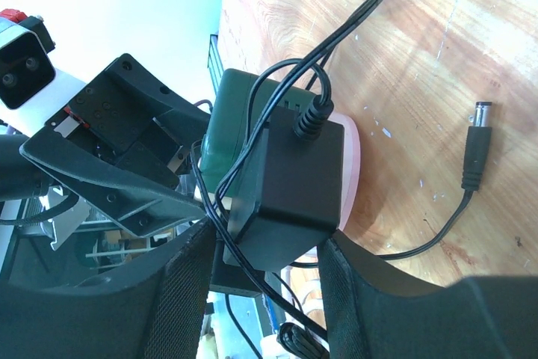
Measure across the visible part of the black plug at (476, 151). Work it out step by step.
Actual span ~ 3.5 cm
Edges: (470, 190), (484, 102)
Apparent span = sqrt((484 - 470)**2 + (190 - 102)**2) = 89 px
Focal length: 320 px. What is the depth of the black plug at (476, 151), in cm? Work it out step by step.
Depth = focal length * actual span / apparent span = 320 * 3.5 / 89 = 12.6 cm
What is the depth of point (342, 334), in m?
0.084
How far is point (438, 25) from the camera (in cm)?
14.9
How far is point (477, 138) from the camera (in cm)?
12.7
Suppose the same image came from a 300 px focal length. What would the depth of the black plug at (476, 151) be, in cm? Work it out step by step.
Depth = focal length * actual span / apparent span = 300 * 3.5 / 89 = 11.8 cm
